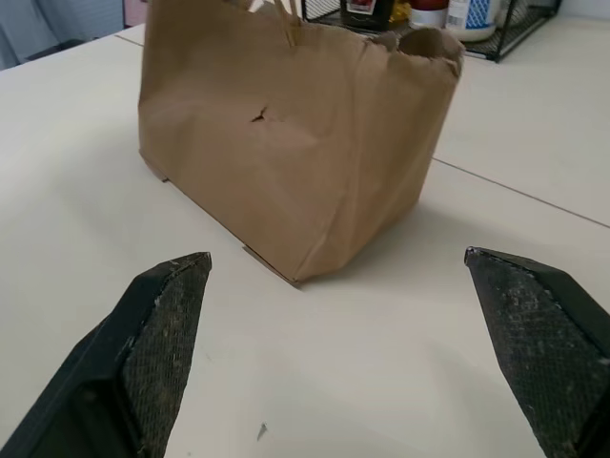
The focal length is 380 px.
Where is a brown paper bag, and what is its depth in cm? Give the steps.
Position in the image: (301, 142)
Endpoints: (273, 268), (307, 23)
Apparent span = sqrt((307 - 273)**2 + (268 - 23)**2) = 247 px
Real span ~ 13.7 cm
Distance = focal length * real span / apparent span = 380 * 13.7 / 247 = 21.1 cm
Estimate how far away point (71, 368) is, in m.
0.058
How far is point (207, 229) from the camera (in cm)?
26.2
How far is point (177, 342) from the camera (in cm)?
7.8
